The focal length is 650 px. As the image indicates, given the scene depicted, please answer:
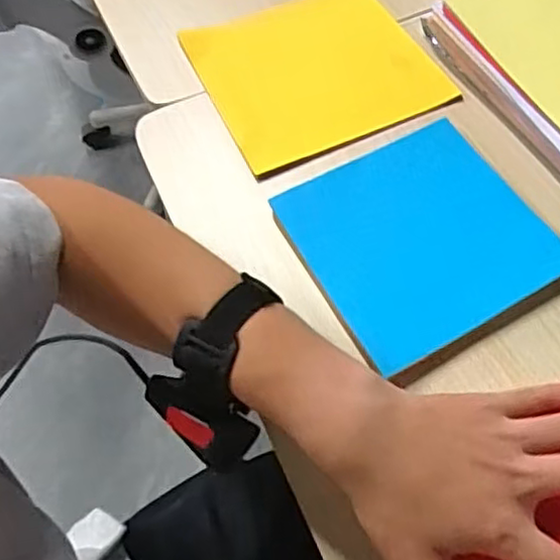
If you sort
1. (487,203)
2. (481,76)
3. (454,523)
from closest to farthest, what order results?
(454,523), (487,203), (481,76)

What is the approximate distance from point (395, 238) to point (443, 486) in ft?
0.685

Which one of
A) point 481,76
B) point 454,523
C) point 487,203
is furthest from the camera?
point 481,76

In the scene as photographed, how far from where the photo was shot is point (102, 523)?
62.1 centimetres

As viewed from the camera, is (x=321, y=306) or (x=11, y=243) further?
(x=321, y=306)

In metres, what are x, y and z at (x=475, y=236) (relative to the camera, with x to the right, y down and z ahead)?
(0.152, -0.034, 0.488)

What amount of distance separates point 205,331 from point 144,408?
896 mm

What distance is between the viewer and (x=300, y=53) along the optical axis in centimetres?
57.0

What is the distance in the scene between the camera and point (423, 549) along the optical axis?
0.347 metres

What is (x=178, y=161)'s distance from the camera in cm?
55.7

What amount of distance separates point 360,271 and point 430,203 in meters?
0.077

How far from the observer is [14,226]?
1.219ft

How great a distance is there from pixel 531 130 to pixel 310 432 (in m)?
0.312

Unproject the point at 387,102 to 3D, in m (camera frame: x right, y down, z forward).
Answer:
(0.094, -0.154, 0.543)

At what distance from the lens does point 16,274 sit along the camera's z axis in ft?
1.191

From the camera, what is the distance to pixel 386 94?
0.547m

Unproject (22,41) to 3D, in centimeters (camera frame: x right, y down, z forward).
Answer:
(-62.2, -59.0, 163.8)

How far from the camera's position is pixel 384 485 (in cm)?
34.1

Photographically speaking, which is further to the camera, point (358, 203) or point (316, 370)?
point (358, 203)

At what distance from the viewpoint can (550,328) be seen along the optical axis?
1.421ft

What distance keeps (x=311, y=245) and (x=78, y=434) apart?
33.59 inches

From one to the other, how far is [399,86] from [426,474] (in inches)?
13.43

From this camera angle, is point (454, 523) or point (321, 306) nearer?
point (454, 523)
